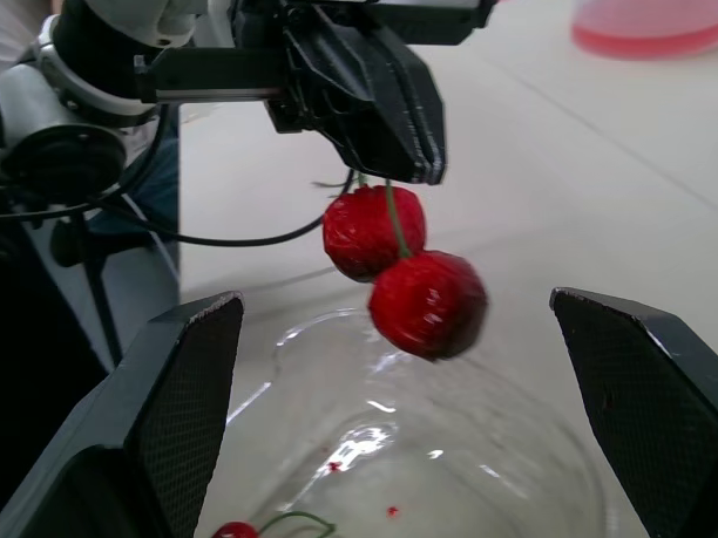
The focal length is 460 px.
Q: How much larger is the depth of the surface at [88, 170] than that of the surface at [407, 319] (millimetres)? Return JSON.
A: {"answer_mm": 169}
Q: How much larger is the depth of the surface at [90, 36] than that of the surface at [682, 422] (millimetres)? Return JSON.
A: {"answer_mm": 164}
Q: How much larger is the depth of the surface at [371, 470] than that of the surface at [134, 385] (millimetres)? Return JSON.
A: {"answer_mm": 177}
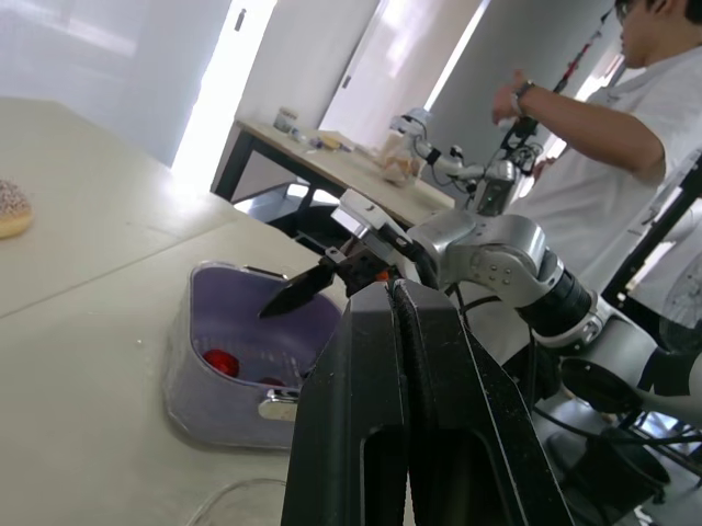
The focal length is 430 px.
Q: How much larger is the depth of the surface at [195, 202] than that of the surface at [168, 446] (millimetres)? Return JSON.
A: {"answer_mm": 389}
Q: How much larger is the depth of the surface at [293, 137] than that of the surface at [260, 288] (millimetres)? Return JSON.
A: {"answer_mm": 1068}
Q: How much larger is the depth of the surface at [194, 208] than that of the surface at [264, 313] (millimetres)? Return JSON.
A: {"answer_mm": 262}
